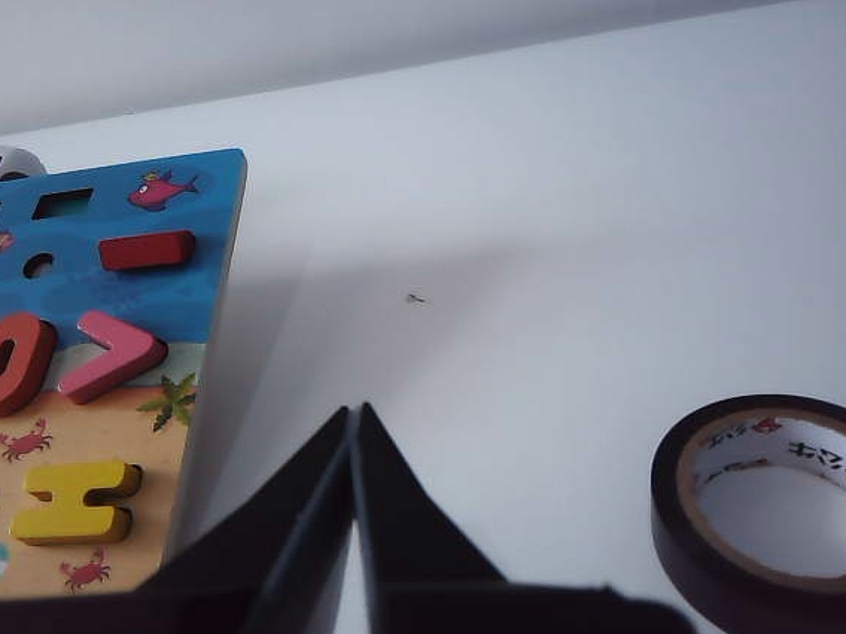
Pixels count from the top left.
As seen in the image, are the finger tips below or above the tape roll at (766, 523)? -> above
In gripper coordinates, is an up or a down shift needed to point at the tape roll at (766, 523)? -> down
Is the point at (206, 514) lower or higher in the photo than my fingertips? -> lower
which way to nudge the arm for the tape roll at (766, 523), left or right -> right
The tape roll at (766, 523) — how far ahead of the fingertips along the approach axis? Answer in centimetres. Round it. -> 2 cm
